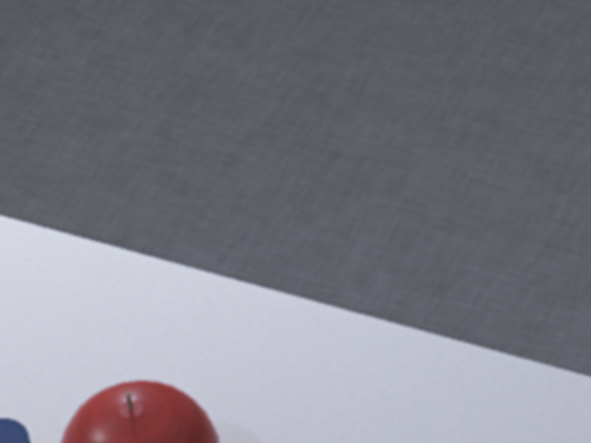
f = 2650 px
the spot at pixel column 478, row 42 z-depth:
2.87 m
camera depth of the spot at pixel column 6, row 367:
1.40 m
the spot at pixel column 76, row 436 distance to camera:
1.27 m
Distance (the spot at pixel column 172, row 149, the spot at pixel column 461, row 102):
0.31 m
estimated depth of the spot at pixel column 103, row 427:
1.26 m
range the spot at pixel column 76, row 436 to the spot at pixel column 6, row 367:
0.14 m
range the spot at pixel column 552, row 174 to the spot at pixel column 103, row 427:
1.48 m
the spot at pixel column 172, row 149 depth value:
2.78 m
